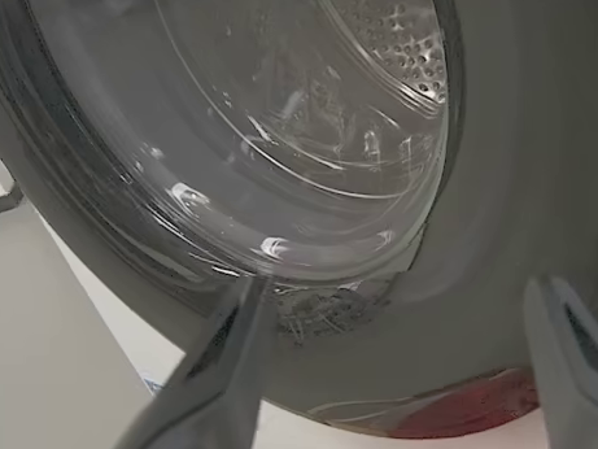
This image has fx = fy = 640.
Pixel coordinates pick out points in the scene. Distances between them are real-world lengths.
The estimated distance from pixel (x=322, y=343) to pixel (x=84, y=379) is 63.4cm.
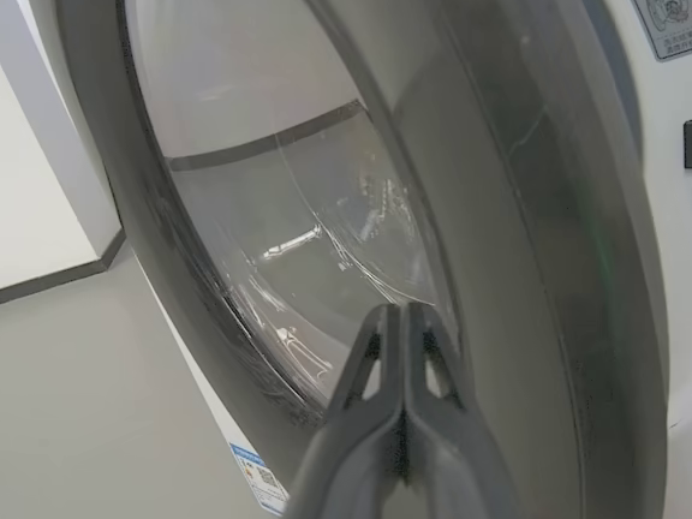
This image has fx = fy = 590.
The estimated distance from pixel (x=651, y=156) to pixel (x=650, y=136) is 1.0cm.
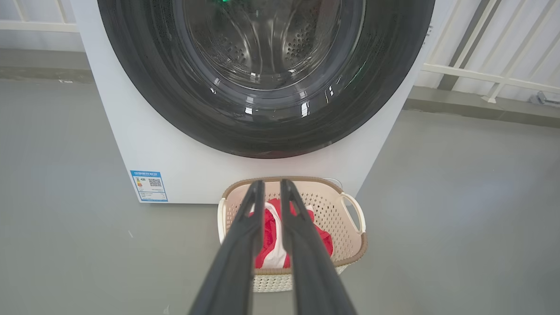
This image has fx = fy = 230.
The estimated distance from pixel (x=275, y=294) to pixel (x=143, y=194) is 38.7cm.
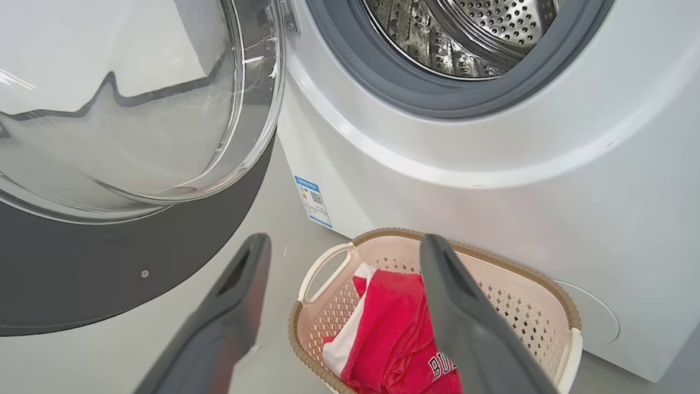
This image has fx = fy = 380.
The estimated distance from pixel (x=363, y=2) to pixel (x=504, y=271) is 37.8cm.
